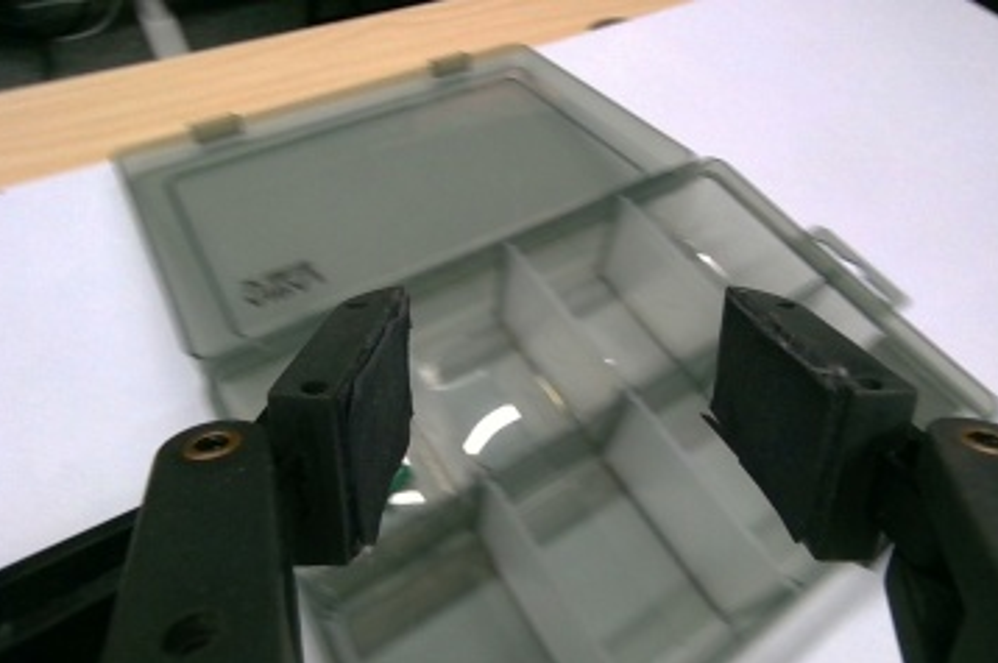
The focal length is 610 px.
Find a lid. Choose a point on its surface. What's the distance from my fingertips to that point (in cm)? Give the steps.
Where the fingertips would meet: at (580, 345), depth ≈ 11.2 cm
Lid: at (310, 201), depth ≈ 24.1 cm
Ahead = object depth - fingertip depth = 24.1 - 11.2 = 12.9 cm
Right of the fingertips ≈ -9.6 cm
Down from the fingertips ≈ -5.5 cm
Straight-line distance = √(ahead² + right² + down²) = √(12.9² + (-9.6)² + (-5.5)²) = 17.0 cm
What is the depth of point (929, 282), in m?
0.266
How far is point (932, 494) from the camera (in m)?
0.067
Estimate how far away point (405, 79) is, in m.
0.295
